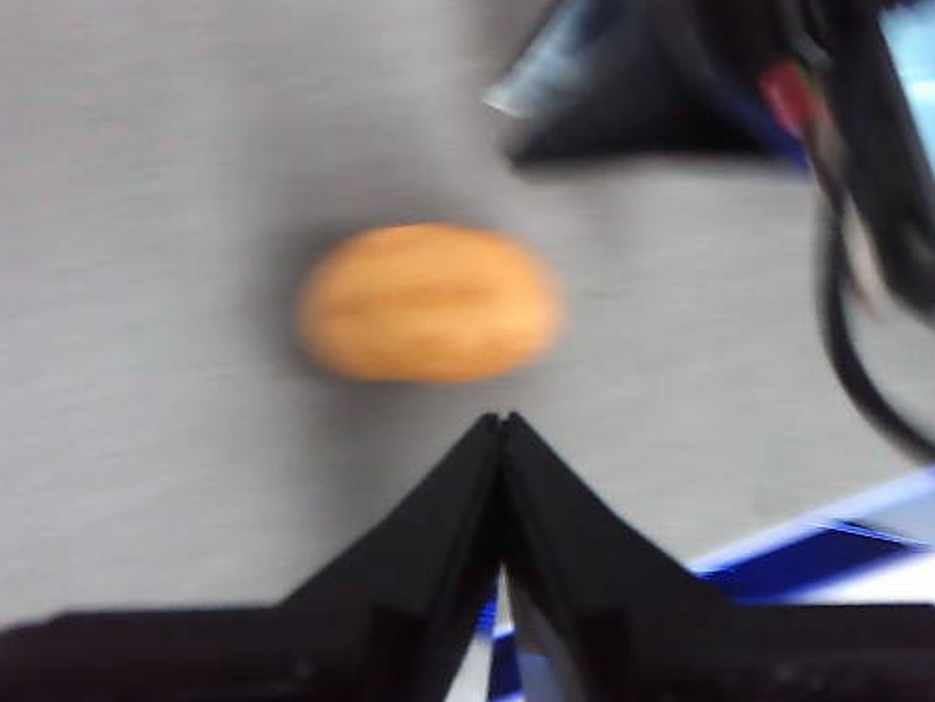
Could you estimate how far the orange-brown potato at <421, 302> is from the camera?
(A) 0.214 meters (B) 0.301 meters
B
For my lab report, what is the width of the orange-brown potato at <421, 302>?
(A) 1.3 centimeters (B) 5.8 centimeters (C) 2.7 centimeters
B
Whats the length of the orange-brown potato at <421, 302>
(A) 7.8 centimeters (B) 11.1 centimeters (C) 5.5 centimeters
B
